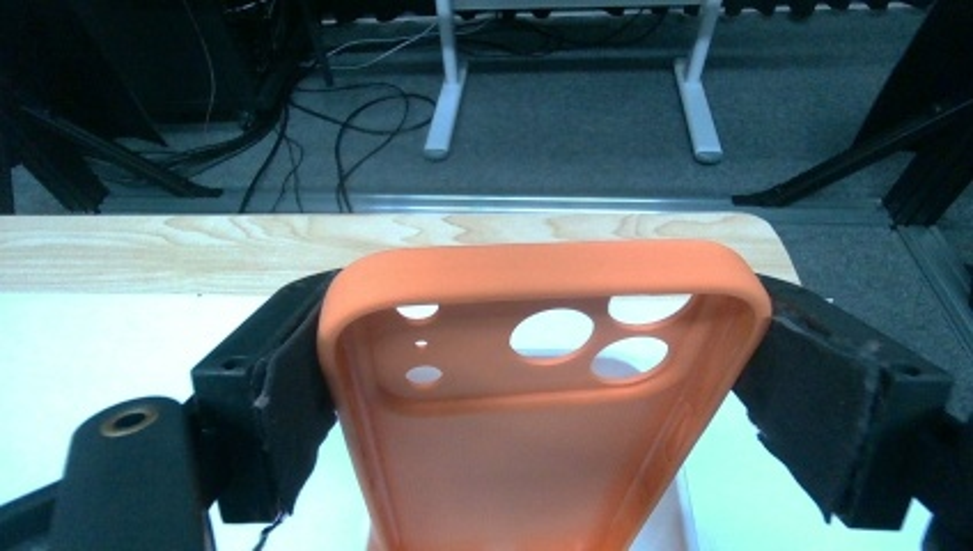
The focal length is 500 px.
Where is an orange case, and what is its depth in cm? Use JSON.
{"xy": [517, 453], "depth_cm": 10.5}
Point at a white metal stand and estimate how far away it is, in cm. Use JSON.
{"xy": [707, 152], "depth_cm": 132.9}
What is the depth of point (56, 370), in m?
0.302
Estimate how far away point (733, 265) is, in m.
0.075
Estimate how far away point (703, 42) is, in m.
1.424
